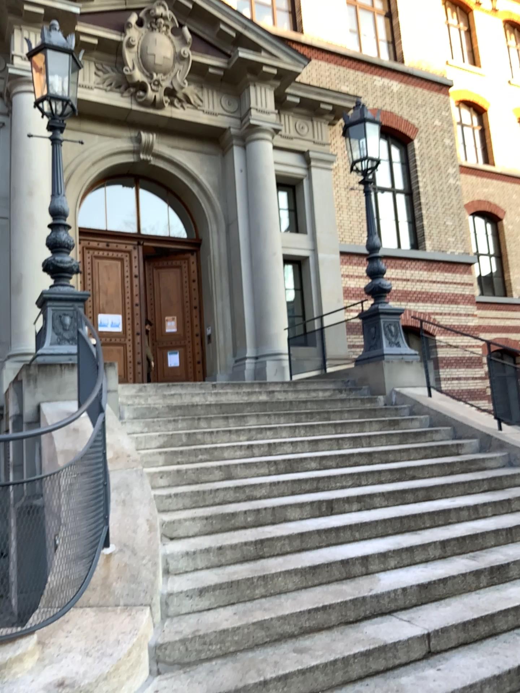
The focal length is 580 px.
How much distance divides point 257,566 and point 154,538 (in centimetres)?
65

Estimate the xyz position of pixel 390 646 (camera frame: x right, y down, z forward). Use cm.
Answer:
(70, 164, 306)

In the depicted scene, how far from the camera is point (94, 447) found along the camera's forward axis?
3.36 meters

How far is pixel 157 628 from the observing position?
294 cm

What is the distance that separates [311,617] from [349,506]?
143 cm

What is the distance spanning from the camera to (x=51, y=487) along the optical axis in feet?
8.95

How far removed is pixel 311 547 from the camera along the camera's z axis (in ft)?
12.9

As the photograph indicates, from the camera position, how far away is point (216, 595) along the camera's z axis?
3.33 meters

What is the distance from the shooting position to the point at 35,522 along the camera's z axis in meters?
2.67

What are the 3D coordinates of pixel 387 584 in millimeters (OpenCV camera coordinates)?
(787, 1506, 3535)

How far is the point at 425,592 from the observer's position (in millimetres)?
3592

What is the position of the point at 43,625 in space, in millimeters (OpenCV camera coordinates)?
(-1028, 1366, 2752)

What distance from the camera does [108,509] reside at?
3.71 metres

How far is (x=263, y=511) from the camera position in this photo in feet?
14.1
